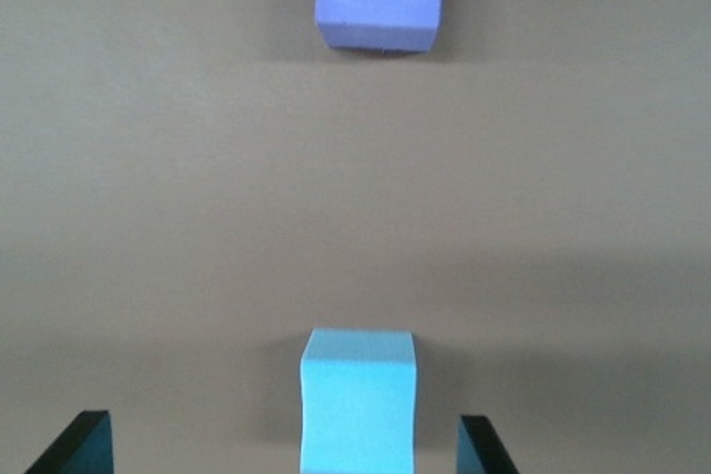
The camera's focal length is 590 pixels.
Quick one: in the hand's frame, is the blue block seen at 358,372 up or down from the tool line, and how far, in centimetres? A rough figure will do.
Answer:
down by 4 centimeters
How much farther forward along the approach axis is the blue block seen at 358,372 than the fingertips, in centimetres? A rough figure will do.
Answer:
approx. 13 centimeters
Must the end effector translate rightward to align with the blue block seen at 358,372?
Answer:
yes
